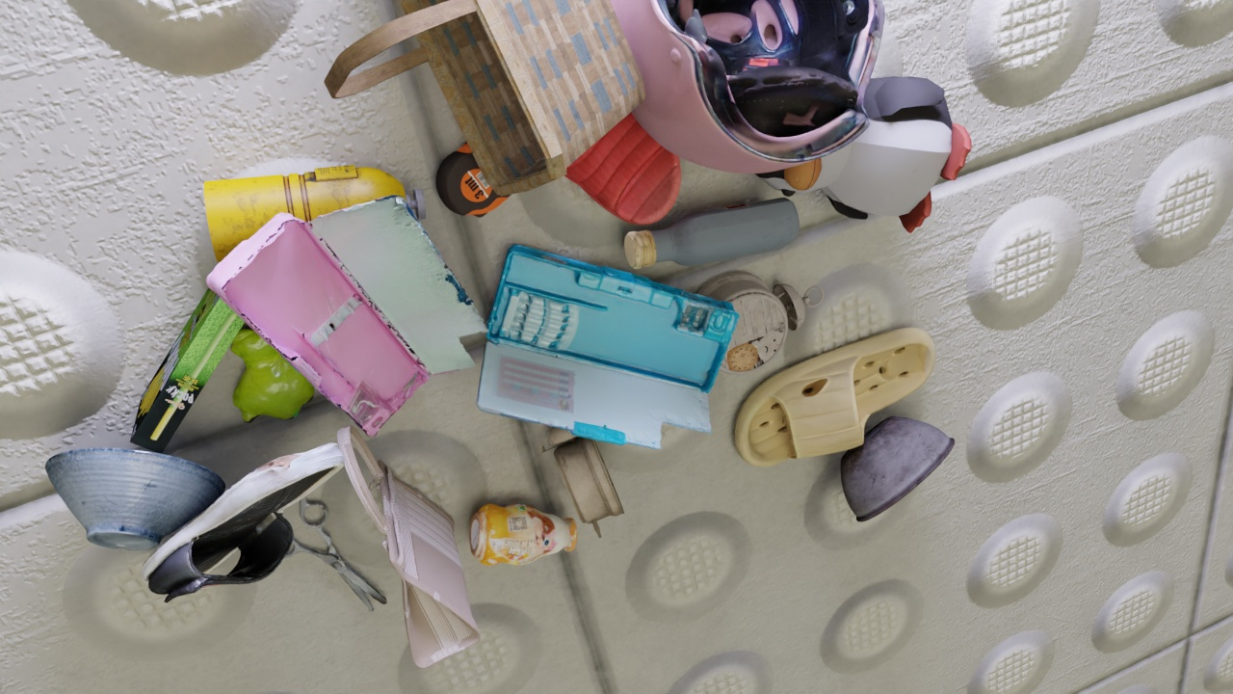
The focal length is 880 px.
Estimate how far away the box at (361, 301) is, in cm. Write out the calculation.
Opposite edges: (274, 215), (408, 398)
True size across the view ~ 18.8 cm
Apparent size = sqrt((408 - 274)**2 + (398 - 215)**2) = 227 px
Distance = focal length * true size / apparent size = 880 * 18.8 / 227 = 72.9 cm
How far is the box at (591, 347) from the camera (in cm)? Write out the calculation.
Opposite edges: (487, 324), (715, 382)
True size across the view ~ 22.2 cm
Apparent size = sqrt((715 - 487)**2 + (382 - 324)**2) = 235 px
Distance = focal length * true size / apparent size = 880 * 22.2 / 235 = 83.1 cm
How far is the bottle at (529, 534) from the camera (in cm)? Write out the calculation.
Opposite edges: (469, 534), (576, 534)
True size across the view ~ 11.2 cm
Apparent size = 576 - 469 = 107 px
Distance = focal length * true size / apparent size = 880 * 11.2 / 107 = 92.1 cm
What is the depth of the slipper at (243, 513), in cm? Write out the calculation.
Opposite edges: (164, 600), (342, 455)
True size across the view ~ 19.5 cm
Apparent size = sqrt((342 - 164)**2 + (600 - 455)**2) = 230 px
Distance = focal length * true size / apparent size = 880 * 19.5 / 230 = 74.6 cm
